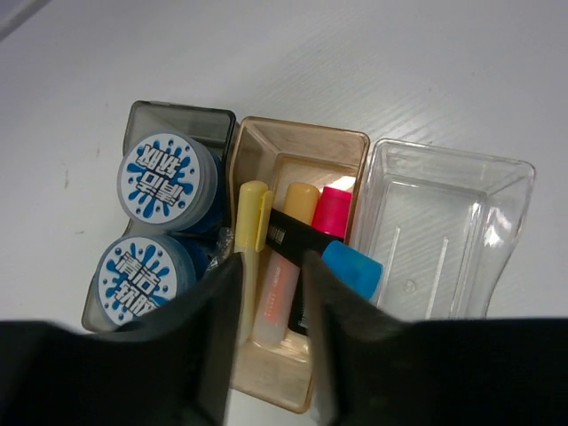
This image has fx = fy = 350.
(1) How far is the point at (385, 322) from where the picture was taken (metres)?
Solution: 0.075
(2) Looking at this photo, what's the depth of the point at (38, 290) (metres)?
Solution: 0.322
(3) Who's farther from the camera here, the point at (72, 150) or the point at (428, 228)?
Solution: point at (72, 150)
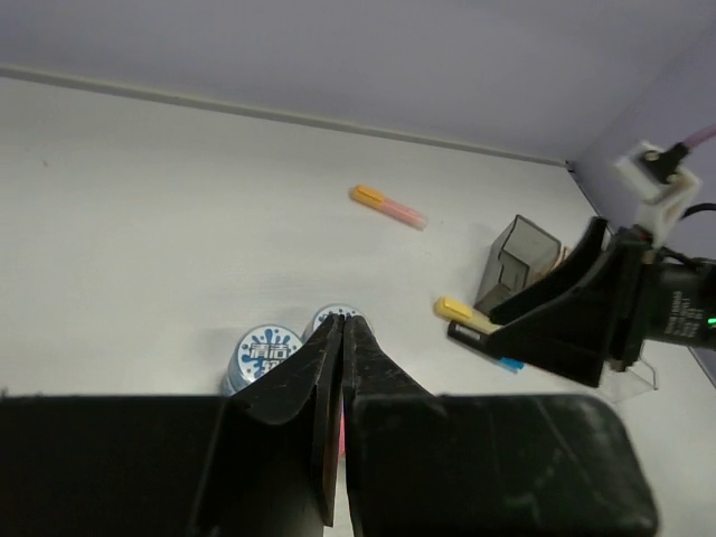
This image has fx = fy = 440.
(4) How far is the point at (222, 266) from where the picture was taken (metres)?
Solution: 0.474
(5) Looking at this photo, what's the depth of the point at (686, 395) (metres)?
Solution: 0.655
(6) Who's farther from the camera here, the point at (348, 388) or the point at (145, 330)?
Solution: point at (145, 330)
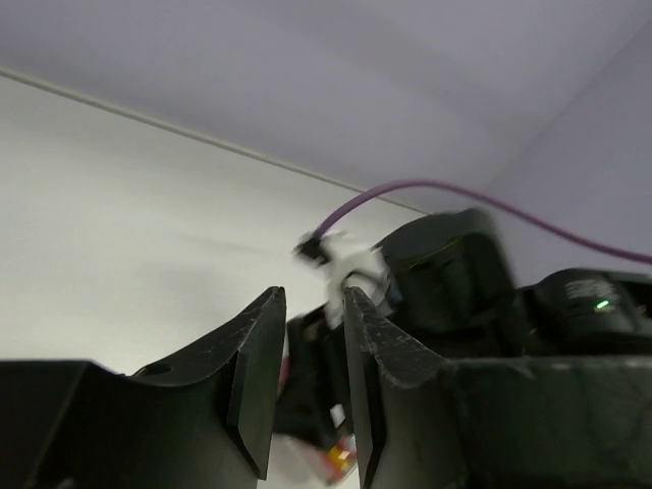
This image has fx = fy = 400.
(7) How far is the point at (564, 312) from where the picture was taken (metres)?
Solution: 0.226
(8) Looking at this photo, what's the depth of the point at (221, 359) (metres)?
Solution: 0.080
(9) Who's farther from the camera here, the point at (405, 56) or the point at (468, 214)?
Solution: point at (405, 56)
